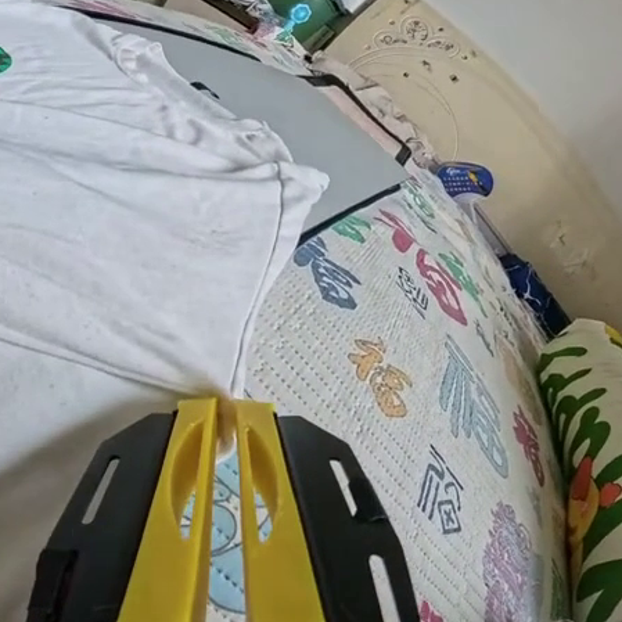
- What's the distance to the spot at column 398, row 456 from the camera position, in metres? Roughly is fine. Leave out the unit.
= 0.33
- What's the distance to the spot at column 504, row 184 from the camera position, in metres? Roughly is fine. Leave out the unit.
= 2.29
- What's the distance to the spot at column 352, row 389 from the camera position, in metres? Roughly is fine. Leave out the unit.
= 0.34
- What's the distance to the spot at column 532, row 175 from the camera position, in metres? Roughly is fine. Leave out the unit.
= 2.24
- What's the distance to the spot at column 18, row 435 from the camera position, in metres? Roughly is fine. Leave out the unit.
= 0.13
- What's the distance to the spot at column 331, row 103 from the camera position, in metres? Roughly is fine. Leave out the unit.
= 1.45
